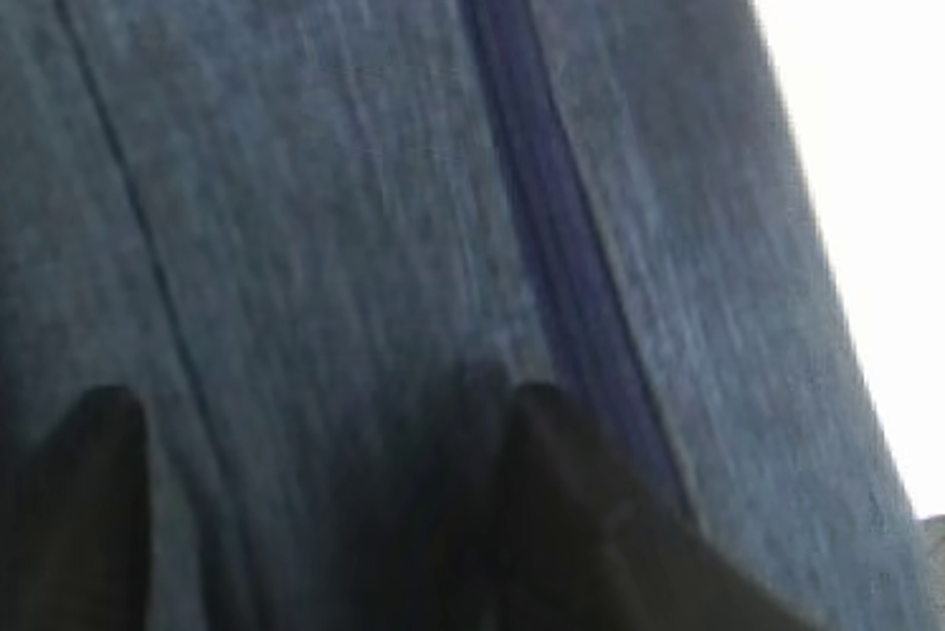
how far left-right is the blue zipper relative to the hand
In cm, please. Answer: 2.6 cm right.
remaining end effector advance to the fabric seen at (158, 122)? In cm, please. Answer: 0.7 cm.
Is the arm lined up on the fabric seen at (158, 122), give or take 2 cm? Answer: Nope.
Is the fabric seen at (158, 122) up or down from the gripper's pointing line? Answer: Up.
